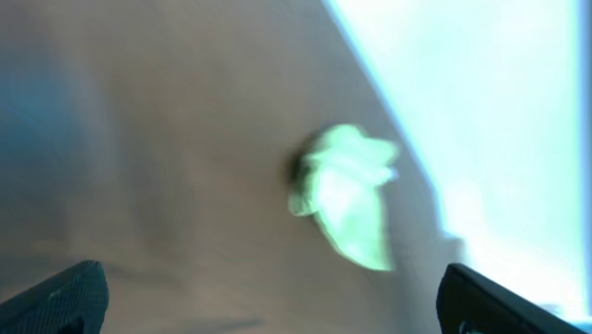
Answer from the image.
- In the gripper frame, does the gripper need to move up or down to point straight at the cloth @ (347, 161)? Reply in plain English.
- Shift down.
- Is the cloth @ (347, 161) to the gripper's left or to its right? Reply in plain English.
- Right for the cloth @ (347, 161).
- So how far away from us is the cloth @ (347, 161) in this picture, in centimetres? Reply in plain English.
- Roughly 43.0 cm from the viewpoint.
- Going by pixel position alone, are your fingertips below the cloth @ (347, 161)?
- Yes.
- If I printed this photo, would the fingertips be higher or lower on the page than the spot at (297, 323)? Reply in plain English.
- In the photo, the fingertips appear higher than the spot at (297, 323).
